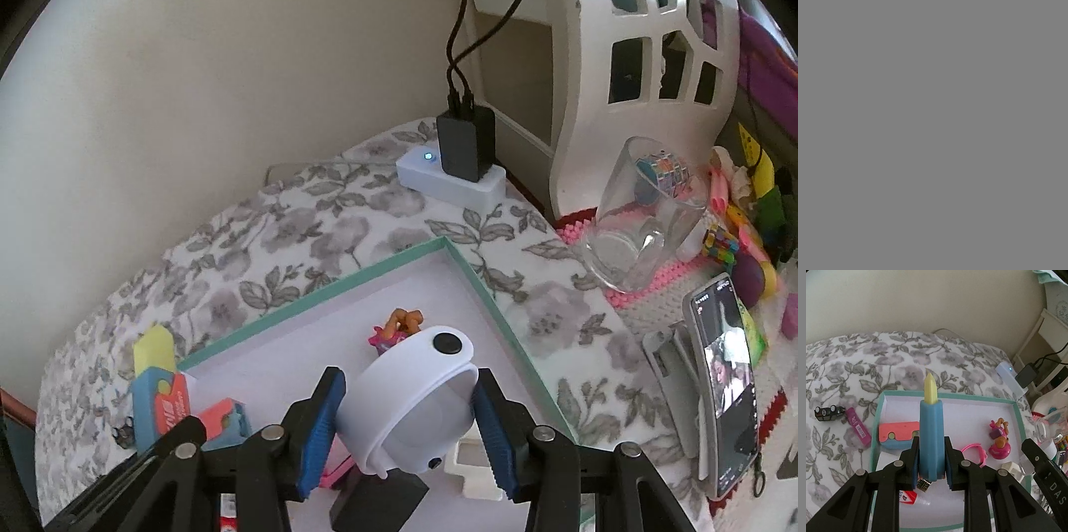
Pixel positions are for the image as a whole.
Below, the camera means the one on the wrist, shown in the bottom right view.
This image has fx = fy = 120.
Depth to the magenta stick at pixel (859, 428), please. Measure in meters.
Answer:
0.177 m
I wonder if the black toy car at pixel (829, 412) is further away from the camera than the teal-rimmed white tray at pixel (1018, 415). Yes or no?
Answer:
no
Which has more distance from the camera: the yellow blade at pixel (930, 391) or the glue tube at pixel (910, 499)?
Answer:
the glue tube
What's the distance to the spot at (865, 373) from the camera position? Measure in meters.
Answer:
0.246 m
